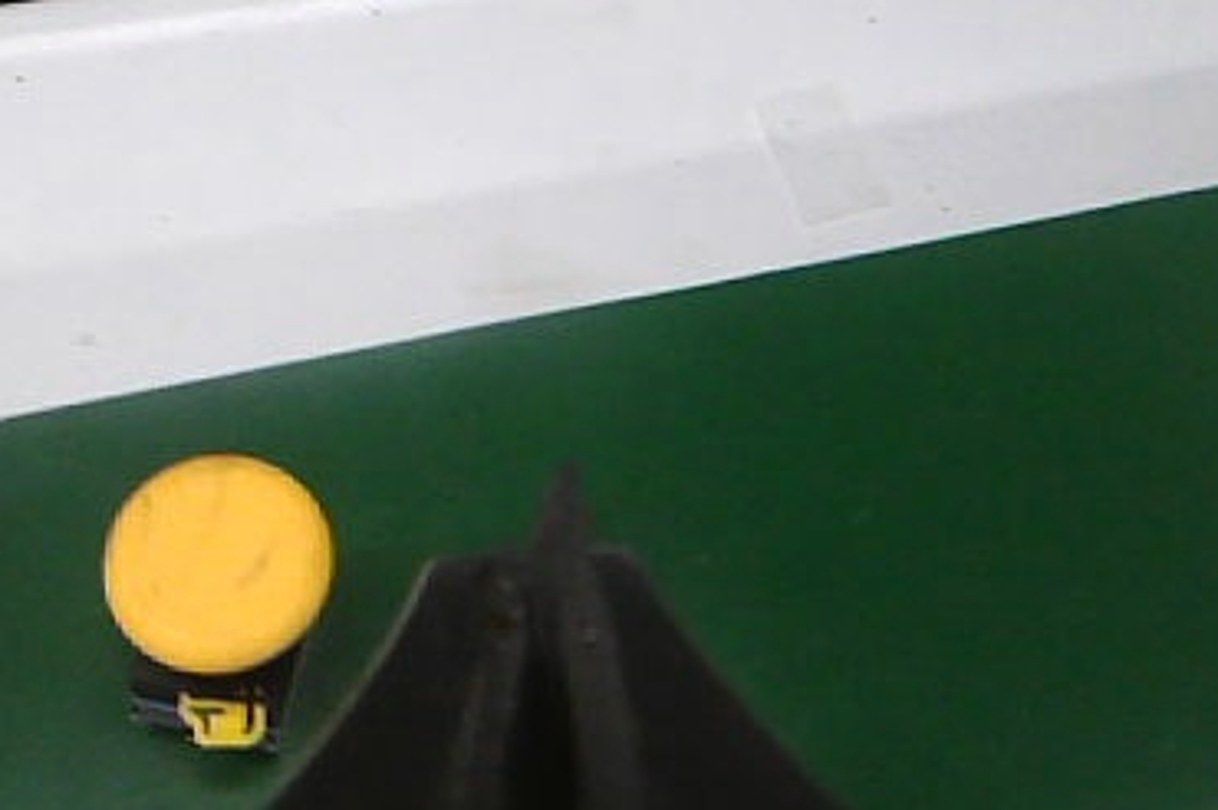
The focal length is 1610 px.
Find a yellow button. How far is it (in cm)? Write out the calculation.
Position in the image: (222, 548)
Opposite edges: (106, 564), (334, 564)
Apparent size = 334 − 106 = 228 px
True size ≈ 4.1 cm
Depth = focal length × true size / apparent size = 1610 × 4.1 / 228 = 29.0 cm
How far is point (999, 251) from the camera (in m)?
0.409
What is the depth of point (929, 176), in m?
0.501
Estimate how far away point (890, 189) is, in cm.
49.7
